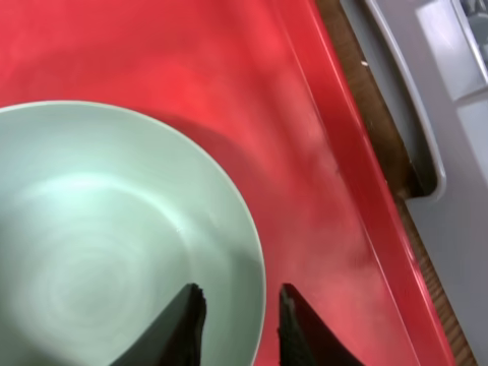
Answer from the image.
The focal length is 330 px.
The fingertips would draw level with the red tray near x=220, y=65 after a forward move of 11.0 centimetres.
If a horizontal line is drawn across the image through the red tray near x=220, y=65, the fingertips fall below it.
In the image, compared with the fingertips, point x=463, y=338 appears lower.
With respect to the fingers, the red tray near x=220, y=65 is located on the left.
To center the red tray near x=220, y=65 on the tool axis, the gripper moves 1.1 centimetres to the left and 5.2 centimetres up.
